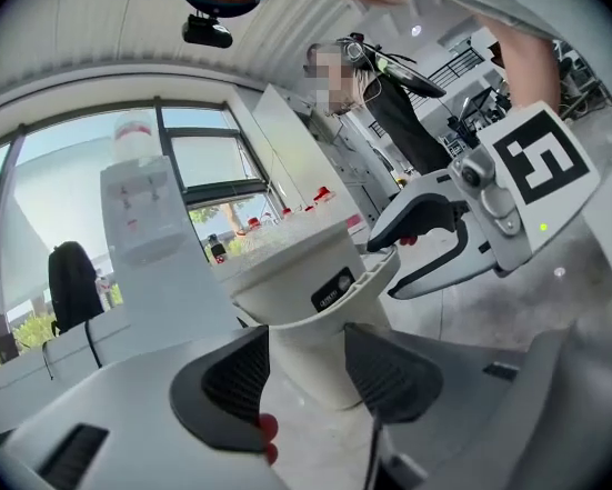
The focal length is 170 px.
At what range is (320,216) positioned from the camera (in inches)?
40.27

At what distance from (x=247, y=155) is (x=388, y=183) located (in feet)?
5.629

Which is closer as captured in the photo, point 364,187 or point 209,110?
point 364,187

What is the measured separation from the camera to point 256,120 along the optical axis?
5.102 ft

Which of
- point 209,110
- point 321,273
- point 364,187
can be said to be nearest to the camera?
point 321,273

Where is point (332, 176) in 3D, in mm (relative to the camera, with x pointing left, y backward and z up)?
(-205, -1224, 531)

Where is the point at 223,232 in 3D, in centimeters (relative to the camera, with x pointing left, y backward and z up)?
(68.6, -131.4, 10.1)

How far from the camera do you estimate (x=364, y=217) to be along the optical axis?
1177mm

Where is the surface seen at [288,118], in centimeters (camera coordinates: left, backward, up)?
(15.9, -128.5, 113.8)

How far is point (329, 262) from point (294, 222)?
904mm

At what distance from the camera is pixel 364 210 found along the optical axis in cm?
123.1

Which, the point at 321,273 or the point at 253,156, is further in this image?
the point at 253,156

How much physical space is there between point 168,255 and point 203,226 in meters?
0.892

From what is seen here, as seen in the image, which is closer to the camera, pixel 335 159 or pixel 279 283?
pixel 279 283

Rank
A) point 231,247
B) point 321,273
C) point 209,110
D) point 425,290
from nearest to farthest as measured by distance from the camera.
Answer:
1. point 425,290
2. point 321,273
3. point 231,247
4. point 209,110

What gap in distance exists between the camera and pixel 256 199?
5.442 feet

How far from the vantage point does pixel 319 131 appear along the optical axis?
54.23 inches

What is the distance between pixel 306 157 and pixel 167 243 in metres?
1.237

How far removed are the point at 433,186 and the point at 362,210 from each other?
114.1 cm

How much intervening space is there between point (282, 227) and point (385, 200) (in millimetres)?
1233

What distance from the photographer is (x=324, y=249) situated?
0.537 ft

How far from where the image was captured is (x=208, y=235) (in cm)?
121.3

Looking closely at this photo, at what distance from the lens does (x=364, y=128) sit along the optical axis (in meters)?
6.103
